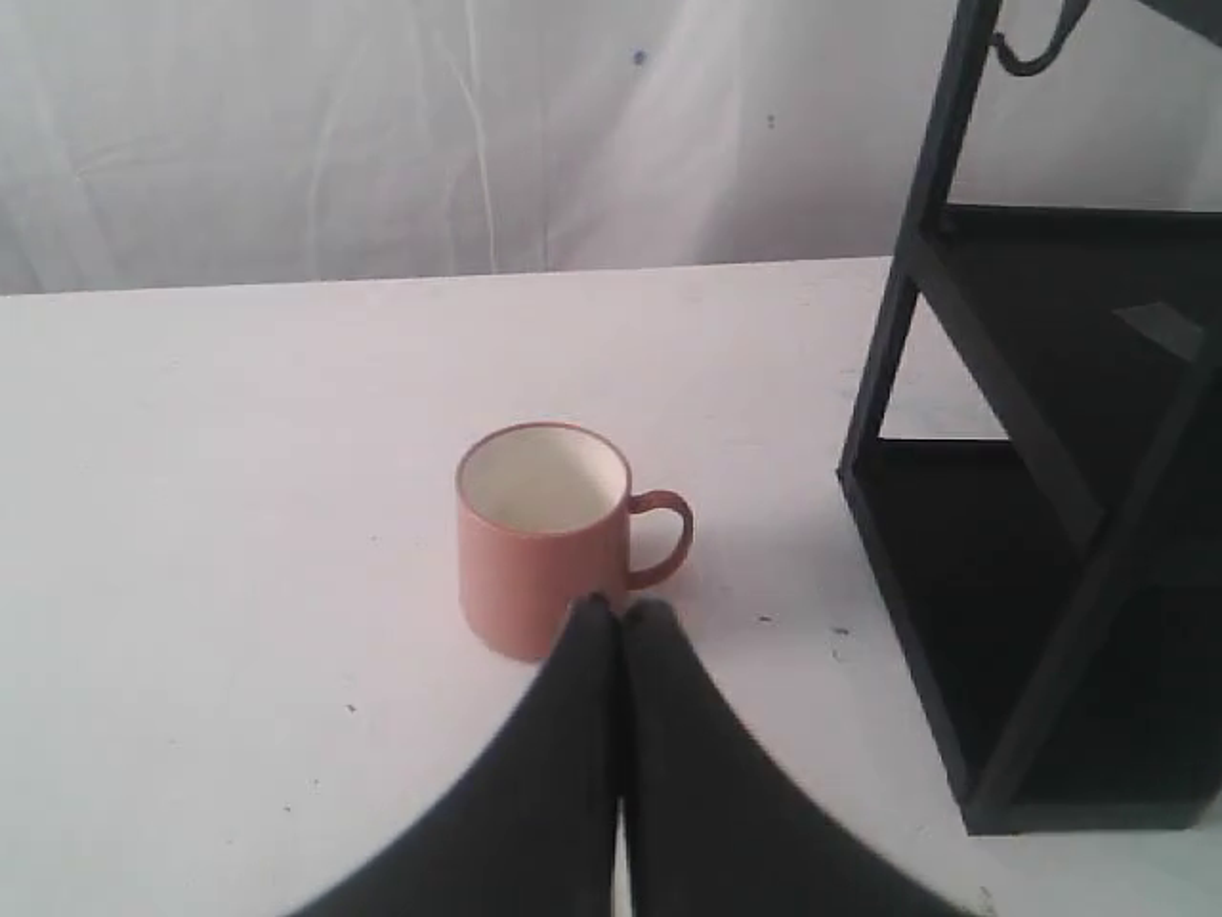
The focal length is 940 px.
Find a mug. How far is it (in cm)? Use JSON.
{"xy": [545, 535], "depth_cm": 40.1}
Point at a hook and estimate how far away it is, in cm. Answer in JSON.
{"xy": [1026, 65], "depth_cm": 35.4}
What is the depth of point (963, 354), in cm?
40.9
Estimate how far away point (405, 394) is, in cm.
62.5
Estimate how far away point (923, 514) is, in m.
0.534
